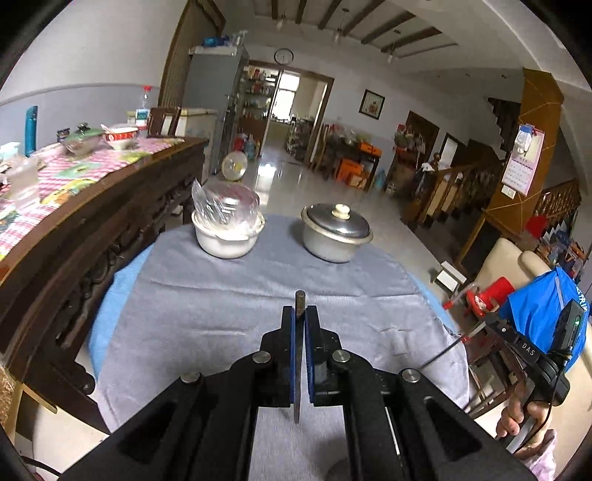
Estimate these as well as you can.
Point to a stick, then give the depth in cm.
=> x=299, y=302, 12.7 centimeters
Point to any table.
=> x=222, y=308
